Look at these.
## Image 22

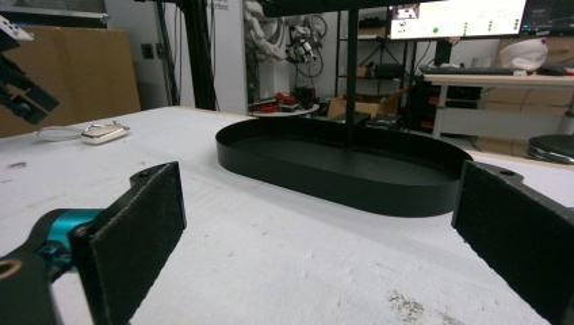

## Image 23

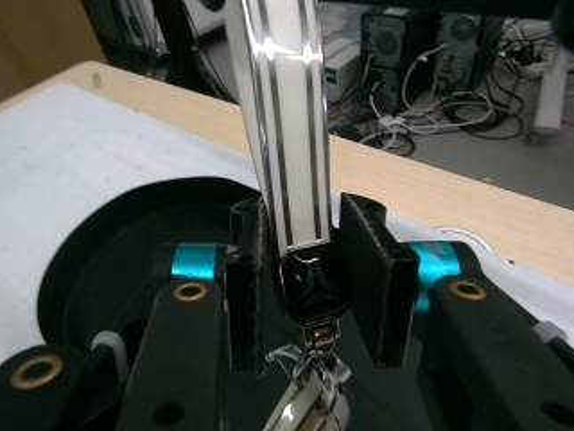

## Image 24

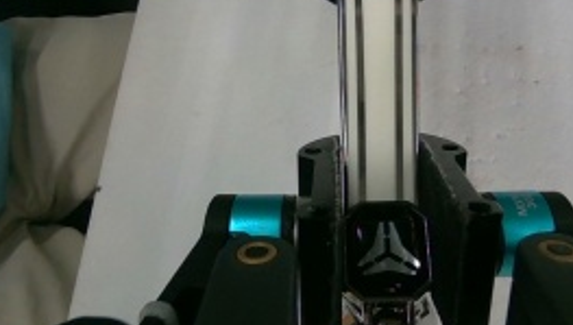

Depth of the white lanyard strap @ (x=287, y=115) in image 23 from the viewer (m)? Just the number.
0.09

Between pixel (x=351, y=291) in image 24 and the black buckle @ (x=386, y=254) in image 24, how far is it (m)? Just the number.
0.01

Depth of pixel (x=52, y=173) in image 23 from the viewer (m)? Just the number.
0.37

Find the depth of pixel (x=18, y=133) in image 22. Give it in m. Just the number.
1.55

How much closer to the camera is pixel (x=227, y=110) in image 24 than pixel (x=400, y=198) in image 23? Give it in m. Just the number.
0.06

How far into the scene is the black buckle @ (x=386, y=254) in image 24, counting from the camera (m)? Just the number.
0.09

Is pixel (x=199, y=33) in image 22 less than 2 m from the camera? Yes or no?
yes

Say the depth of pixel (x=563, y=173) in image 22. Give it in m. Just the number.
0.32

